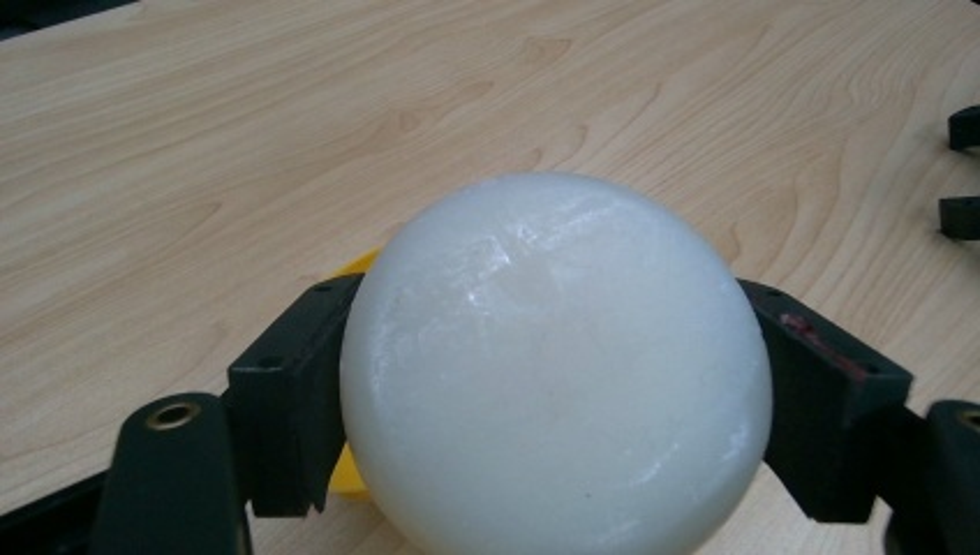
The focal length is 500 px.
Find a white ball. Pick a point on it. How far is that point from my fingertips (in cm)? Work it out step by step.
Where the fingertips would meet: at (533, 311), depth ≈ 11.4 cm
White ball: at (555, 391), depth ≈ 6.7 cm
Ahead = object depth - fingertip depth = 6.7 - 11.4 = -4.7 cm
Right of the fingertips ≈ -0.1 cm
Down from the fingertips ≈ 0.8 cm
Total distance = √(ahead² + right² + down²) = √((-4.7)² + (-0.1)² + 0.8²) = 4.8 cm
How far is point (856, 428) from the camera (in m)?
0.066
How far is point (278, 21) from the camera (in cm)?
31.1
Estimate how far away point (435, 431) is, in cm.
6.7
